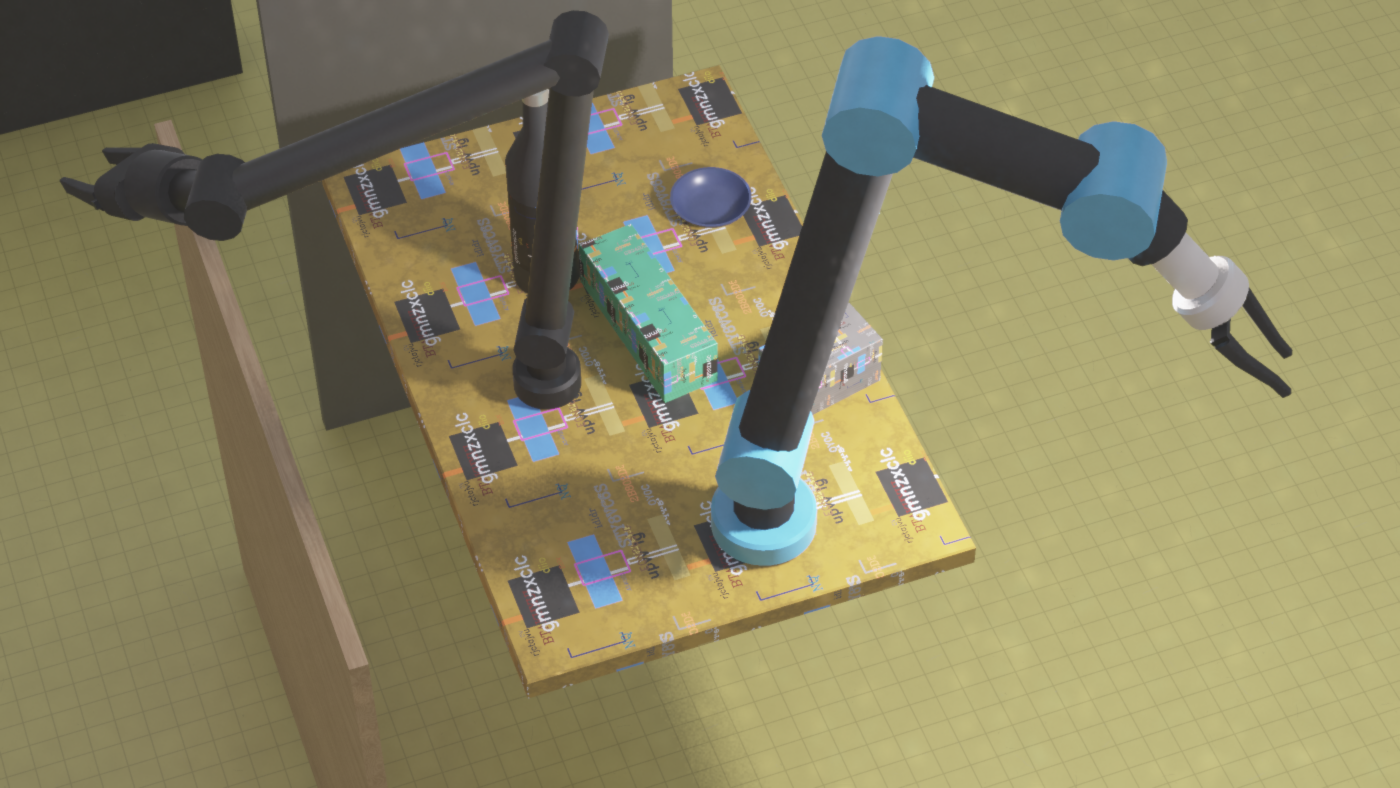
the bowl @ x=710, y=197 camera distance (m) = 3.63
more remote of the box @ x=648, y=313 and the surface at x=1167, y=422 = surface at x=1167, y=422
the box @ x=648, y=313 to the bowl @ x=710, y=197 dist (m) = 0.25
3D dist the surface at x=551, y=480 to the surface at x=619, y=321 (m) = 0.22
